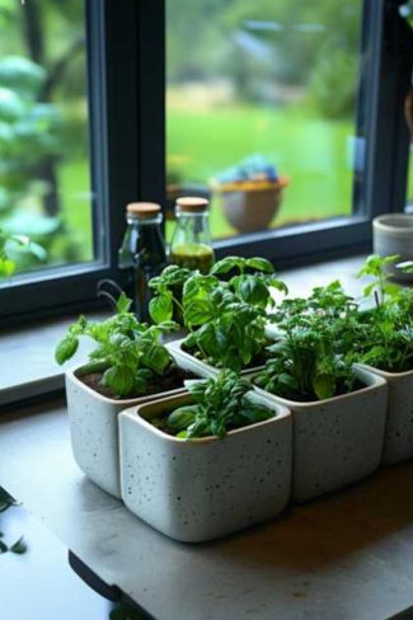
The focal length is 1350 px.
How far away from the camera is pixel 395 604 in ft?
4.27

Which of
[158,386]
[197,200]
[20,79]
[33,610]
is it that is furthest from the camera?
[20,79]

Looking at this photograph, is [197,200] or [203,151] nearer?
[197,200]

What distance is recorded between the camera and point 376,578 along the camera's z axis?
1.35 meters

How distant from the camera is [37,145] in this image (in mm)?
3419

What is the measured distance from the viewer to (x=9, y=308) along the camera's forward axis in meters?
1.93

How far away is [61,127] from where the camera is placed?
120 inches

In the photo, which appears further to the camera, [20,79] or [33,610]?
[20,79]

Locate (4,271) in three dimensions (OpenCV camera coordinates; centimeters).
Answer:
(-26, -5, 174)

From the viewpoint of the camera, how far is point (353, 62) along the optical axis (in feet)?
7.65

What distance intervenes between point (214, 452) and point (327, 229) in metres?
0.98

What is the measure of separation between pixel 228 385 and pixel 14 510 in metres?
0.28

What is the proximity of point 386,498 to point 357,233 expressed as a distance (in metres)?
0.88

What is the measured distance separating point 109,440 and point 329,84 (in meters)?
1.22

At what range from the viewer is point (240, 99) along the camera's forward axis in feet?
10.0

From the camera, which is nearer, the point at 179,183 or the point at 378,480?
the point at 378,480

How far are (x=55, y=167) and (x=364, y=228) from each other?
123cm

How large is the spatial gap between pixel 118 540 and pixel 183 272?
1.10ft

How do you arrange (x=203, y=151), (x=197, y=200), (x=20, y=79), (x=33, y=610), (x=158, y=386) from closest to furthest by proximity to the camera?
(x=33, y=610) → (x=158, y=386) → (x=197, y=200) → (x=203, y=151) → (x=20, y=79)

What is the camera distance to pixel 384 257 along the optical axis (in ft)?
6.68

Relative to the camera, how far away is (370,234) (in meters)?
2.34

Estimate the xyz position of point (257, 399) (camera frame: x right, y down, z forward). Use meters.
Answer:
(0.06, 0.10, 1.45)

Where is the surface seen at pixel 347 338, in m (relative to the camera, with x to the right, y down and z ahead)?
(0.16, 0.03, 1.55)
